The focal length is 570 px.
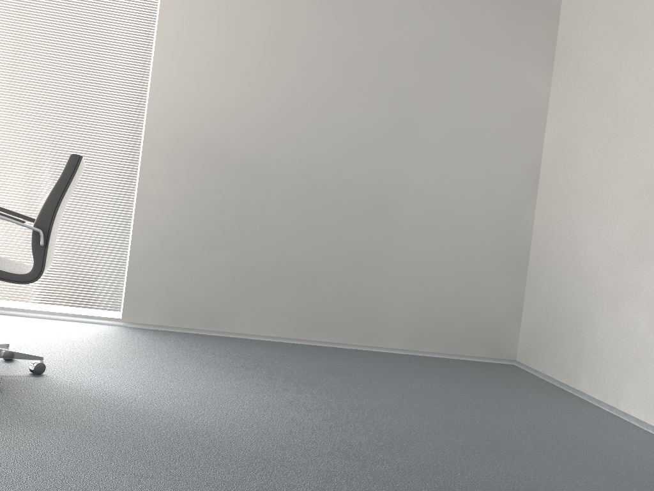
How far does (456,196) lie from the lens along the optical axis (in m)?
4.49

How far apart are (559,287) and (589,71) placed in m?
1.57

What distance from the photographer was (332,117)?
4.33 metres

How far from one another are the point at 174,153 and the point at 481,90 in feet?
7.99

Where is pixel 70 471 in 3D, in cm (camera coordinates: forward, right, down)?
(174, -79, 69)

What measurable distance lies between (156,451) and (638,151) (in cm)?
316

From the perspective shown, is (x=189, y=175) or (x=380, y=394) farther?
(x=189, y=175)

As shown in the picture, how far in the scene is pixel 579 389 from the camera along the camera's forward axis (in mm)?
3726

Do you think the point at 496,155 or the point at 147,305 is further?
the point at 496,155

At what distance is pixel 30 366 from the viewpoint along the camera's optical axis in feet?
8.82

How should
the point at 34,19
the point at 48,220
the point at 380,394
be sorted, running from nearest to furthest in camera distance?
the point at 48,220 < the point at 380,394 < the point at 34,19

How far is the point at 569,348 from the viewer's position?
3893 millimetres

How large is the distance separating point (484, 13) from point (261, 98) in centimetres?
190

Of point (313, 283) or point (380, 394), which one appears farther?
point (313, 283)

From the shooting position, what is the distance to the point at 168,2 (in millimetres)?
4140

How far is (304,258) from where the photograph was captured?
433 cm

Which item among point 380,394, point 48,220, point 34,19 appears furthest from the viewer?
point 34,19

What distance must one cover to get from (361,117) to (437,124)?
61 cm

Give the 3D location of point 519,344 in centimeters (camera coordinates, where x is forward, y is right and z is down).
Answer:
(457, 156, 80)

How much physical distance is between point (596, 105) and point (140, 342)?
347 centimetres

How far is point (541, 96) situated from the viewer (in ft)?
15.0

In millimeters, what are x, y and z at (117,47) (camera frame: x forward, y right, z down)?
(4165, -1538, -1454)

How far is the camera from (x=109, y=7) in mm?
4152
